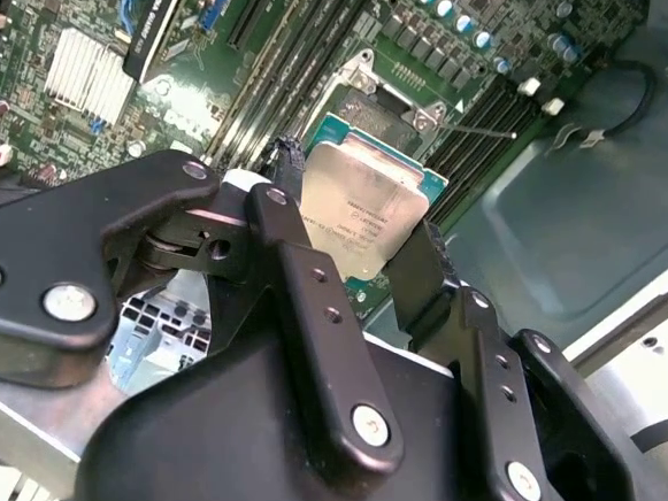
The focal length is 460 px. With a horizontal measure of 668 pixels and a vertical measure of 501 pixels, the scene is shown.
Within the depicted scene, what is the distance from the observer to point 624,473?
3.44 inches

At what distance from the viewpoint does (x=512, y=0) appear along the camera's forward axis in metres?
0.250

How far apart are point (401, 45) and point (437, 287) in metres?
0.181

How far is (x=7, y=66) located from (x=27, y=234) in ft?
0.885

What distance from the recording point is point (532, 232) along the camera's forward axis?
0.851 feet

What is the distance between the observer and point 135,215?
0.084m

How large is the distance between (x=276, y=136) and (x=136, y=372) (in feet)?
0.579

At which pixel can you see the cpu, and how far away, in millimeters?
[360,214], 150 millimeters

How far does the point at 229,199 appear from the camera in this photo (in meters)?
0.112

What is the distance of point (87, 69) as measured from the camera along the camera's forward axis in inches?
10.14

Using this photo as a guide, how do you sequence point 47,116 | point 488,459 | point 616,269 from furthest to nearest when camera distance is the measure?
1. point 47,116
2. point 616,269
3. point 488,459

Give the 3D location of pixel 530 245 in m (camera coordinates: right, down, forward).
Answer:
(0.109, -0.003, 0.255)

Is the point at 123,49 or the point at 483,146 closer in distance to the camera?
the point at 123,49

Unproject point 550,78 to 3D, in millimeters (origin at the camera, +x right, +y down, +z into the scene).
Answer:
(129, -103, 272)

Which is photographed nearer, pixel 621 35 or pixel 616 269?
pixel 616 269

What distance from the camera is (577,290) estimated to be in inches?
8.34

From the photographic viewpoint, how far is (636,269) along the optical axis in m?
0.186

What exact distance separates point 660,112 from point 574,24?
0.076 metres
